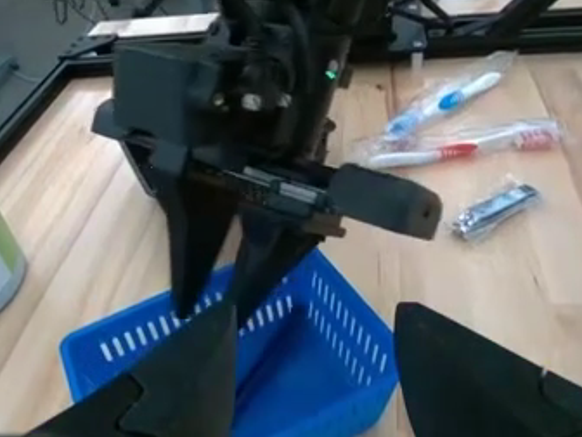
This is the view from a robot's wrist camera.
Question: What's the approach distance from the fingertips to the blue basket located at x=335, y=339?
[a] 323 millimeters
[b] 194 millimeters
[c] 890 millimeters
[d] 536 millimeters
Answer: b

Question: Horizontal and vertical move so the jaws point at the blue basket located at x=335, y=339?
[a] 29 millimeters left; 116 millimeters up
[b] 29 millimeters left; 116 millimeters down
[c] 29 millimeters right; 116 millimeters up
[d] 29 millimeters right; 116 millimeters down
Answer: d

